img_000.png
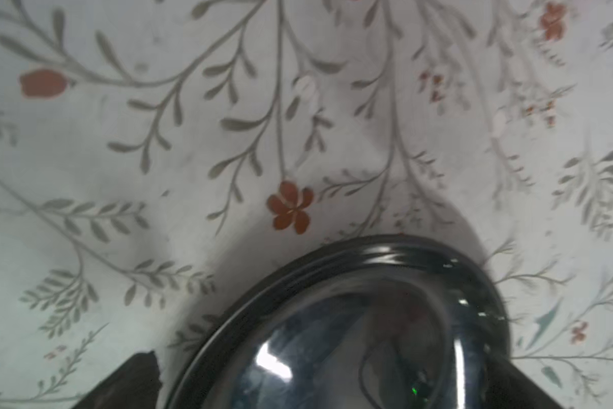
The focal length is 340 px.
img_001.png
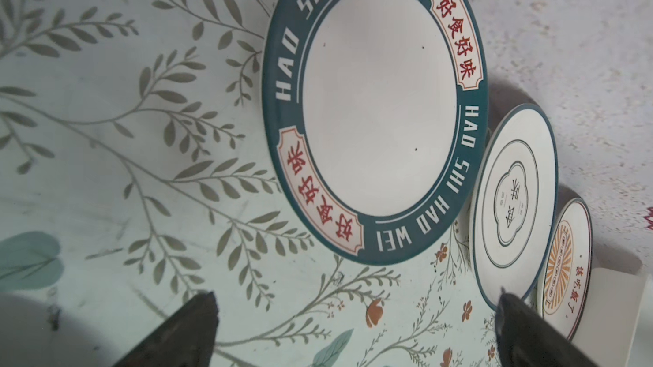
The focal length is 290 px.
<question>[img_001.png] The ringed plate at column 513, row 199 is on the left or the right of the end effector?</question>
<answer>Right for the ringed plate at column 513, row 199.</answer>
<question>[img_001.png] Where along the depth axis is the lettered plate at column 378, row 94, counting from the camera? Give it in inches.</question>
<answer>About 7.2 inches from the camera.</answer>
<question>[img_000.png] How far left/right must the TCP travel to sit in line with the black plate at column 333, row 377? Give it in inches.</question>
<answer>Around 0.3 inches to the right.</answer>
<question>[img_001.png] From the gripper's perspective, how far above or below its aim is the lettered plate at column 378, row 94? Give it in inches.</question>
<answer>Move 1.2 inches up.</answer>
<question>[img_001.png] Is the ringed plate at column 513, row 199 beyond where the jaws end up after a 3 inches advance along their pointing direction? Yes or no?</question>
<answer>yes</answer>
